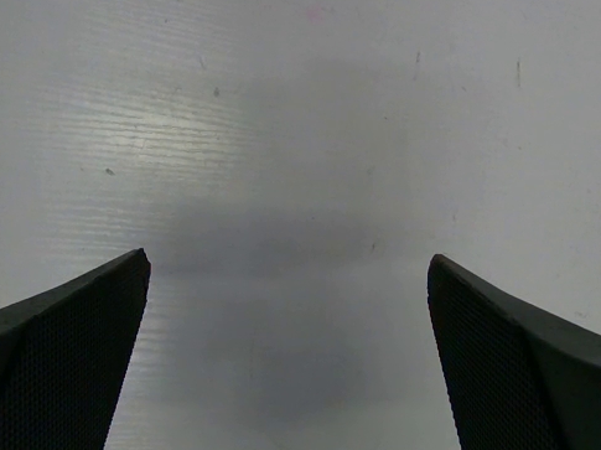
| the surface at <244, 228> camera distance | 25.0 centimeters |
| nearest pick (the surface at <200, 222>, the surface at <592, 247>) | the surface at <200, 222> |
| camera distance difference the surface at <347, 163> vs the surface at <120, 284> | 13.1 centimeters |
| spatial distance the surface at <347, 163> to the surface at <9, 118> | 16.6 centimeters |
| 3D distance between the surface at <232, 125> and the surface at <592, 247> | 22.9 centimeters |
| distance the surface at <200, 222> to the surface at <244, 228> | 2.3 centimeters |
